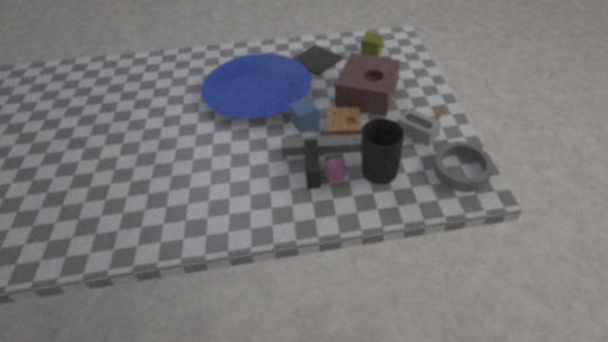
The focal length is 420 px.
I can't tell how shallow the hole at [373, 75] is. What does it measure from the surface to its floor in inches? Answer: 0.7
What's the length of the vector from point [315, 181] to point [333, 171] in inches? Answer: 1.3
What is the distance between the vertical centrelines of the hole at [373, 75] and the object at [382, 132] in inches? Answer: 8.1
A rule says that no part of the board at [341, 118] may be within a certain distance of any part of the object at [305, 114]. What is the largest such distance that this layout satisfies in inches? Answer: 0.6
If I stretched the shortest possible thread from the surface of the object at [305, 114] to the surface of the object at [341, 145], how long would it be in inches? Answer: 1.3
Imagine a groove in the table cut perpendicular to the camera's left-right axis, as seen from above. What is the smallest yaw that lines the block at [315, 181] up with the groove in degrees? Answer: 3
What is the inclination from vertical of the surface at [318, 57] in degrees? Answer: 90
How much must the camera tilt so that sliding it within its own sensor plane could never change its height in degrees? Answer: 42
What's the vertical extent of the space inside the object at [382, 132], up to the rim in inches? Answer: 3.6
